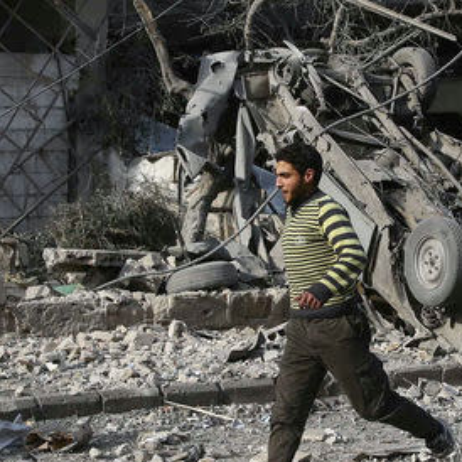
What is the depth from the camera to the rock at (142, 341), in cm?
991.4
